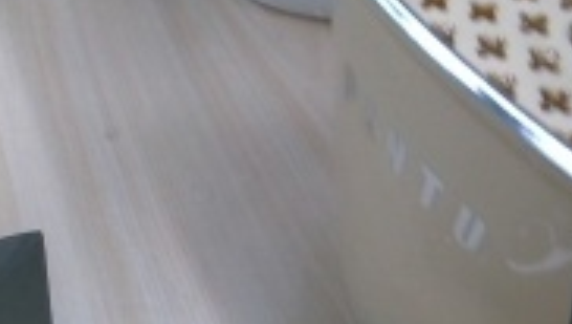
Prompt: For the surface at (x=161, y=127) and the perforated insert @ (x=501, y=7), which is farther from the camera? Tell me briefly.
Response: The surface at (x=161, y=127).

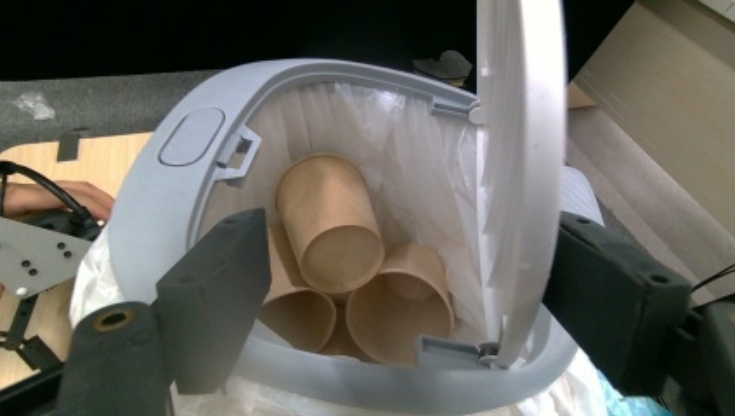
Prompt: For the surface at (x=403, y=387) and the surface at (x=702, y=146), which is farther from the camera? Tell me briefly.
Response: The surface at (x=702, y=146).

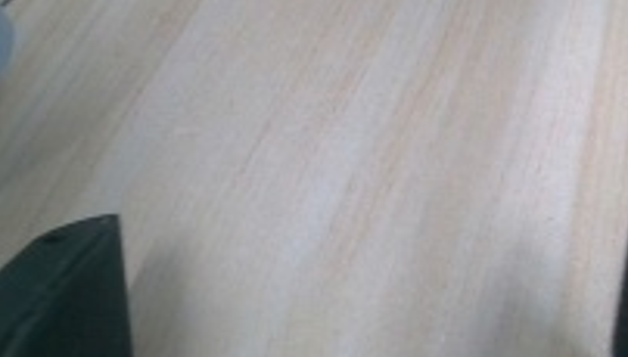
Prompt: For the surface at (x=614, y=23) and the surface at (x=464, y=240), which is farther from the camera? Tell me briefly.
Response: The surface at (x=614, y=23).

